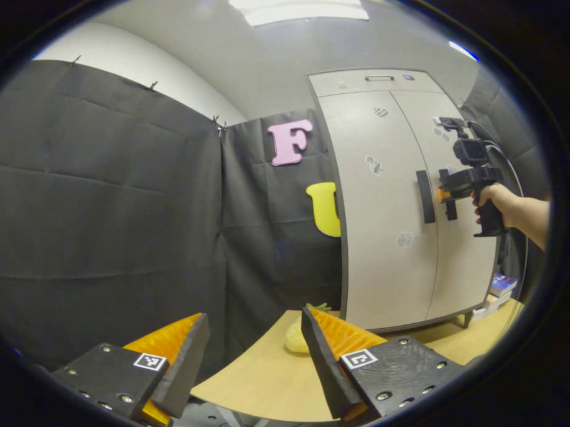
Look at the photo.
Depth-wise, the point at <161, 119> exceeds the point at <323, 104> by 253 mm.
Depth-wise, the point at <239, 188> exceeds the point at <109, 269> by 723 mm.
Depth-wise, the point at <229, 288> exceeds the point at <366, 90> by 631 mm.
